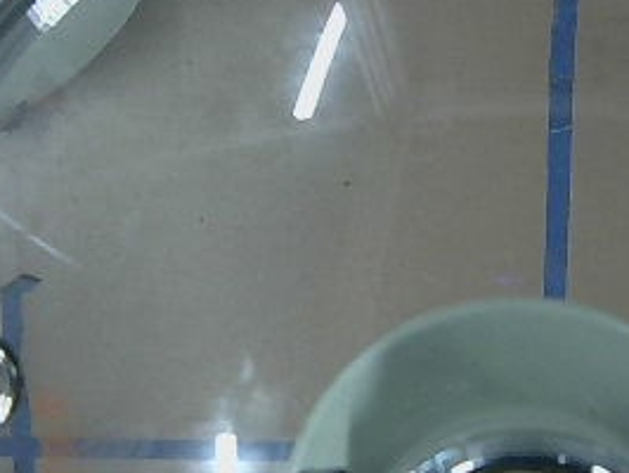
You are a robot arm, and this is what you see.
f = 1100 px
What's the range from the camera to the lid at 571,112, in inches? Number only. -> 18.0
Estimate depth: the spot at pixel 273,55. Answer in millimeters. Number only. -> 435
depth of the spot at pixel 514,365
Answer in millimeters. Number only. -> 156
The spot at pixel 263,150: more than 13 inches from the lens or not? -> yes
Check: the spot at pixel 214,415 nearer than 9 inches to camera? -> no
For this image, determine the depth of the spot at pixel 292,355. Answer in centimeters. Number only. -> 47.4
